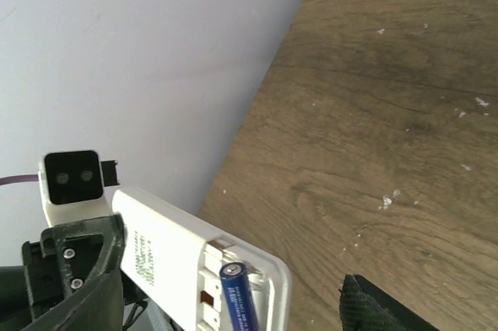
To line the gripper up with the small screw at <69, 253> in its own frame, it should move 114mm to the left and 70mm down.
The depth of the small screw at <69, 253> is 222mm.
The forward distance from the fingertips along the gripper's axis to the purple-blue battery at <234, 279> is 18mm.
